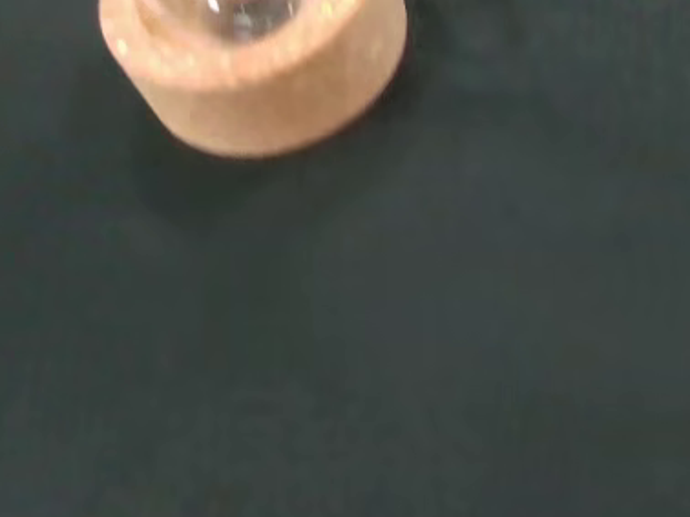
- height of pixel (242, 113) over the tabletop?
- approx. 0.019 m
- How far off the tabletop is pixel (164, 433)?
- approx. 0.000 m
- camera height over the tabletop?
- approx. 0.237 m
